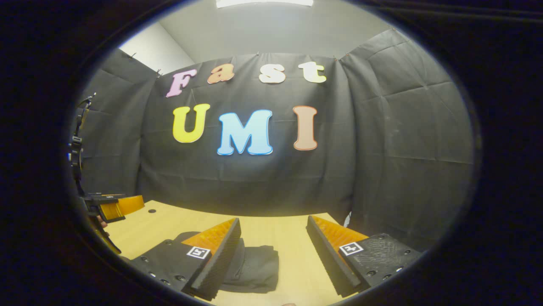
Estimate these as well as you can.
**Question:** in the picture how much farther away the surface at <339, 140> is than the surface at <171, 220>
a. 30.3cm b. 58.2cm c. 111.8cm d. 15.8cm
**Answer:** a

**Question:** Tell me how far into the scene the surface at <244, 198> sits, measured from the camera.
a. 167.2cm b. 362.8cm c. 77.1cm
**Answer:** c

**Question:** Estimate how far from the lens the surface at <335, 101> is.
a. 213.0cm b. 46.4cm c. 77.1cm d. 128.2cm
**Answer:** c

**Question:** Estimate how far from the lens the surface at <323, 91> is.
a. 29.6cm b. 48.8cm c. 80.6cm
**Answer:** c

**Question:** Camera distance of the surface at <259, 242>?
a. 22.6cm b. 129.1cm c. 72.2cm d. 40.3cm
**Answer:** d

